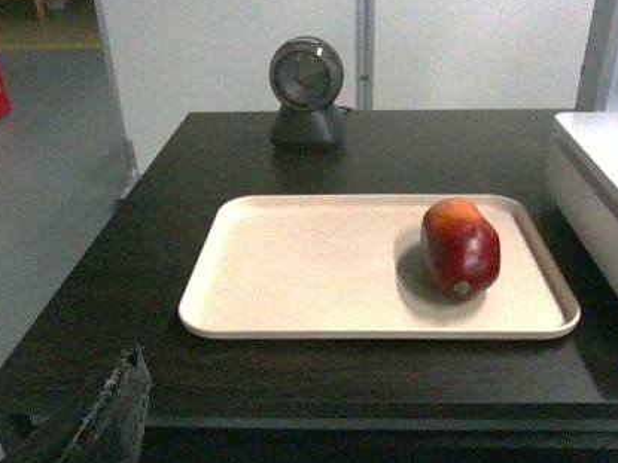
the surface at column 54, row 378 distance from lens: 0.42 meters
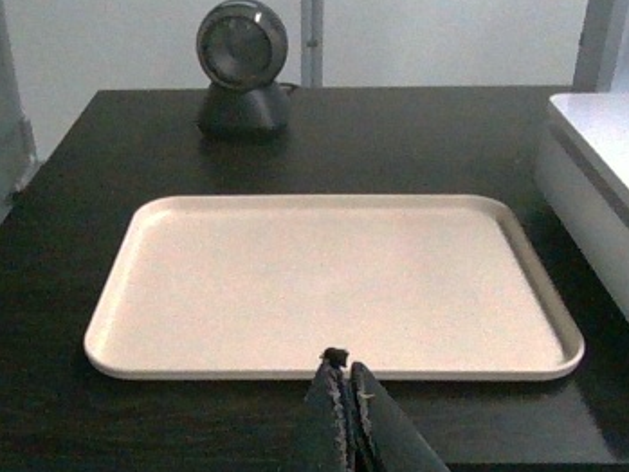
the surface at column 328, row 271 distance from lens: 0.53 meters
